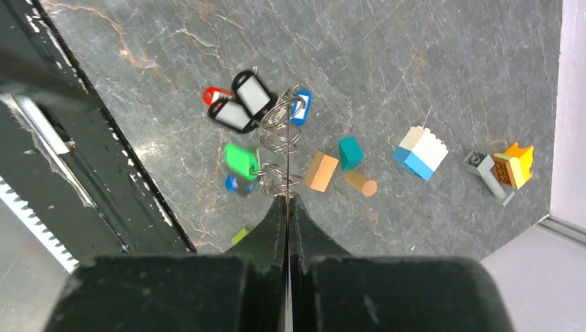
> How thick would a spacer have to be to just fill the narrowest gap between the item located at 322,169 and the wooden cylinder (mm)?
38 millimeters
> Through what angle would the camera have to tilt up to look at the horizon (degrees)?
62 deg
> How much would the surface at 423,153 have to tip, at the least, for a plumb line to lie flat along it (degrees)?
87 deg
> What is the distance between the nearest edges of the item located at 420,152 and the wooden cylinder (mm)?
62 millimeters
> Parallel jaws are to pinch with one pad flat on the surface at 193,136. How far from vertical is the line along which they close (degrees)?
0 deg
